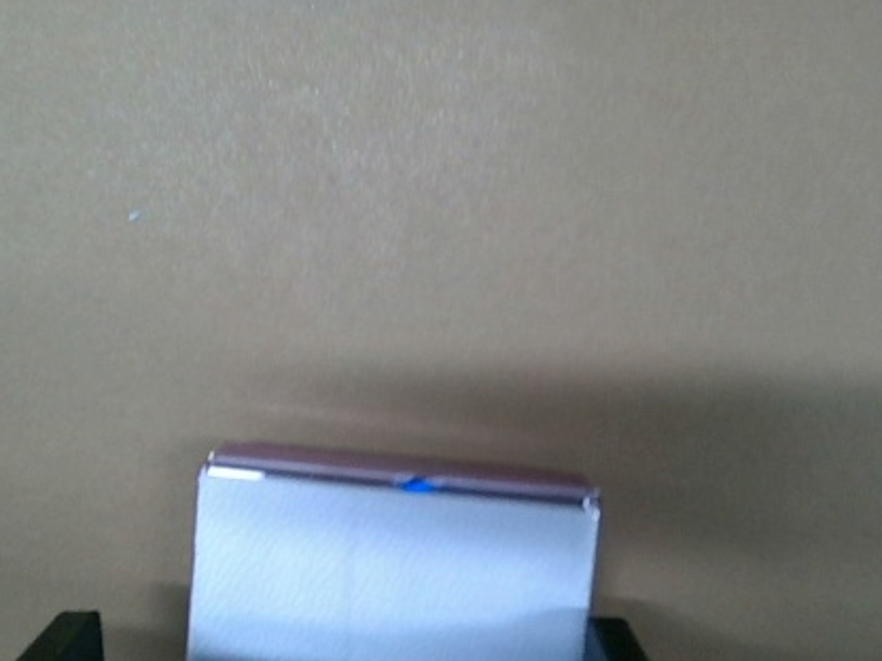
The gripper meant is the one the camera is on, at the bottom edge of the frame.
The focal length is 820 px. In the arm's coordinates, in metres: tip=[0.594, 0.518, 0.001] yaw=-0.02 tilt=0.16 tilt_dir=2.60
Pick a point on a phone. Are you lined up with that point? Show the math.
Phone: pixel (393, 642)
Where the gripper would land: (352, 636)
Gap right in the image ≈ 0.010 m
Gap up in the image ≈ 0.002 m
Image right, in the arm's axes = (cos(yaw), sin(yaw)) = (cos(-0.02), sin(-0.02)) = (1.000, -0.020)
Image up, in the arm's axes = (-sin(yaw), cos(yaw)) = (0.020, 1.000)
Move = gap right × image right + gap up × image up = 0.010 × (1.000, -0.020) + 0.002 × (0.020, 1.000) = (0.010, 0.002) m
Target = tip + move = (0.594, 0.518) + (0.010, 0.002) = (0.604, 0.520) m
Length of the move = √(0.010² + 0.002²) = 0.010 m
Lined up (within 0.02 m)? 0.010 < 0.02, so yes
